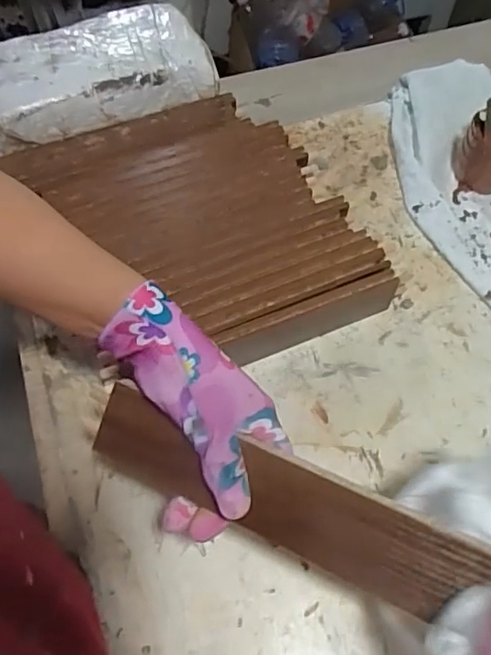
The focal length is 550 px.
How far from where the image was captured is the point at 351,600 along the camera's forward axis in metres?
0.415

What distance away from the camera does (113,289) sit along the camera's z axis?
0.346 meters

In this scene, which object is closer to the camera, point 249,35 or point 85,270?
point 85,270

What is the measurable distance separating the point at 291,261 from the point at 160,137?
8.31 inches

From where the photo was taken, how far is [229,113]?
0.598m

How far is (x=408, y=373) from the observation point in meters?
0.504

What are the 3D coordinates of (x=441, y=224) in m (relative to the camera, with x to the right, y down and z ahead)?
(0.207, -0.109, 0.574)

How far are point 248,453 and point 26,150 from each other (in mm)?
413

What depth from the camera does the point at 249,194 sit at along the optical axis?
1.785ft

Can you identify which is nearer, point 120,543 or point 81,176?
point 120,543

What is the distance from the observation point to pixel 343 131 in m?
0.645

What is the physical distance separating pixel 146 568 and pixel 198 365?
0.189 m

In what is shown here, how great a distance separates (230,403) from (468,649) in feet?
0.577

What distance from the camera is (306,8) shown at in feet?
4.572

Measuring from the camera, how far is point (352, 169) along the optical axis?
0.625m

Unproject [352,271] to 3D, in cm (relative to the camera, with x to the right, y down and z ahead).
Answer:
(9.8, -5.1, 49.7)

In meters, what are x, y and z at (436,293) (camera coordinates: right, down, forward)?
(0.192, -0.034, 0.547)

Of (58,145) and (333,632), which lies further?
(58,145)

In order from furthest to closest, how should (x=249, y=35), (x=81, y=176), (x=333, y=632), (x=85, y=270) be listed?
(x=249, y=35) > (x=81, y=176) > (x=333, y=632) > (x=85, y=270)

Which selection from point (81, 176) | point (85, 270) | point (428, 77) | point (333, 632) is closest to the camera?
point (85, 270)

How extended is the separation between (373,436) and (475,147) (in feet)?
1.062

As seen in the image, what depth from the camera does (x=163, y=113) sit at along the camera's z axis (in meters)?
0.593
